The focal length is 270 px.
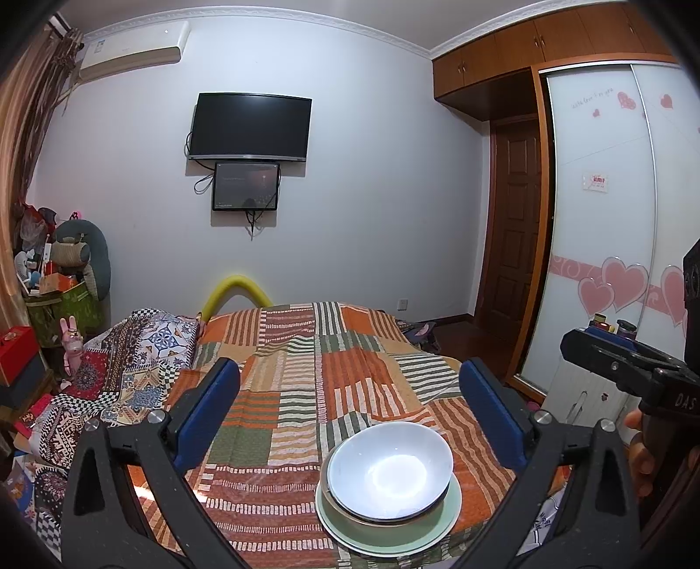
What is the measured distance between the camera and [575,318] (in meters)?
1.05

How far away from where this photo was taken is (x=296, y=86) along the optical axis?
4.632 feet

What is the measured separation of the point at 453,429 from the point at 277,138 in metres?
1.64

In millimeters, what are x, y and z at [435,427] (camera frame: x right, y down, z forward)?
(150, 257, 413)

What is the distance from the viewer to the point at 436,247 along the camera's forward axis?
7.216ft

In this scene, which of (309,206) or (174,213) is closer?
(174,213)

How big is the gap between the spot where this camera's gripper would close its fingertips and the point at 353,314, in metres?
0.87

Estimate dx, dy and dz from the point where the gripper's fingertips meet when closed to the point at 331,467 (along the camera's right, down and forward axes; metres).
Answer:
(-0.023, 0.190, 0.141)

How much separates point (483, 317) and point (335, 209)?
1.72 m

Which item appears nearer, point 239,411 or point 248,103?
point 239,411

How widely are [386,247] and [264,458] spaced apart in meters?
1.77

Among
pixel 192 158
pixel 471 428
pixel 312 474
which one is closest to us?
pixel 312 474

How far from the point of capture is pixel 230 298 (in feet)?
5.22

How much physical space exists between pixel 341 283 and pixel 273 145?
1.04 meters

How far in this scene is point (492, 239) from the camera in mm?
2219

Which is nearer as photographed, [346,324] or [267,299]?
[346,324]

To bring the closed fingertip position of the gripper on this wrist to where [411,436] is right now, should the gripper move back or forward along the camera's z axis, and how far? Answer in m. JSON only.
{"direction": "forward", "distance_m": 0.178}

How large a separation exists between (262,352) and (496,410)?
2.470 feet

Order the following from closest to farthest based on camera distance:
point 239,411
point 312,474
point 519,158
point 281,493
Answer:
point 281,493, point 312,474, point 239,411, point 519,158

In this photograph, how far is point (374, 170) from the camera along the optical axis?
1.79m

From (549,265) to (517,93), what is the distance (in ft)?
4.29

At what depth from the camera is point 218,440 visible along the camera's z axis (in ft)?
1.24

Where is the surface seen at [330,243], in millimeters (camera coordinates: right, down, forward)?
(-137, -266, 1800)

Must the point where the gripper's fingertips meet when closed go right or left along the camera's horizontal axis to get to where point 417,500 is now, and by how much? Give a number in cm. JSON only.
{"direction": "right", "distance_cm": 7.6}

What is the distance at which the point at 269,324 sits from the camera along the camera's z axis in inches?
35.93

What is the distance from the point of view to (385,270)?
2034 millimetres

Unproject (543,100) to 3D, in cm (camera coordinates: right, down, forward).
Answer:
(109.6, -104.0, 96.2)
